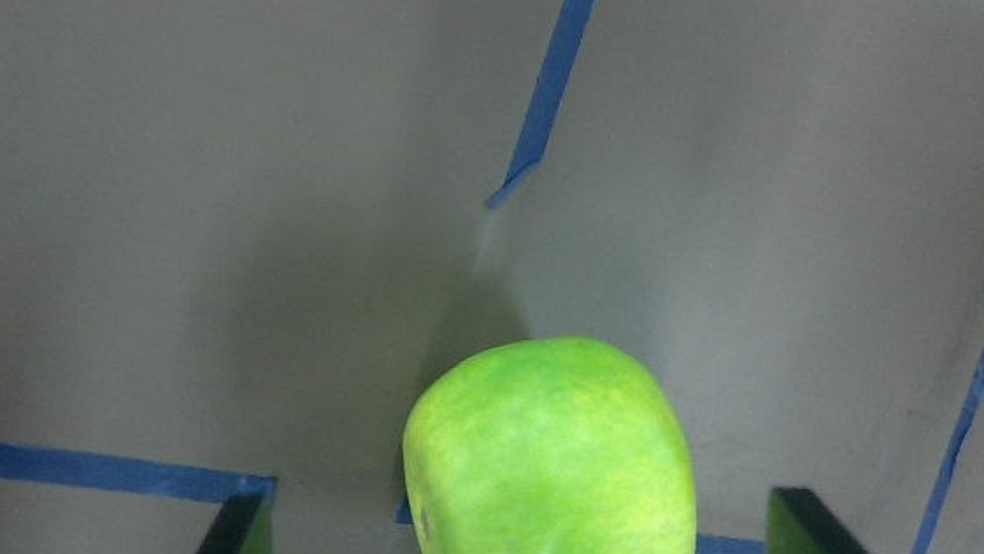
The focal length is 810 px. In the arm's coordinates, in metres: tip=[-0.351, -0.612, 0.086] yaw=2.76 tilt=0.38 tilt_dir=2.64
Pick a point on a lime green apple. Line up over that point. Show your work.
Lime green apple: pixel (548, 458)
Where the gripper would land: (378, 363)
Error right in the picture ≈ 0.024 m
Error up in the picture ≈ -0.009 m
Picture right, in the arm's axes = (cos(yaw), sin(yaw)) = (cos(2.76), sin(2.76)) = (-0.928, 0.372)
Picture up, in the arm's axes = (-sin(yaw), cos(yaw)) = (-0.372, -0.928)
Move = error right · picture right + error up · picture up = 0.024 · (-0.928, 0.372) + (-0.009) · (-0.372, -0.928) = (-0.019, 0.017) m
Target = tip + move = (-0.351, -0.612) + (-0.019, 0.017) = (-0.370, -0.595) m
Length of the move = √((-0.019)² + 0.017²) = 0.025 m
Lined up to begin with (within 0.02 m)? 0.025 ≥ 0.02, so no
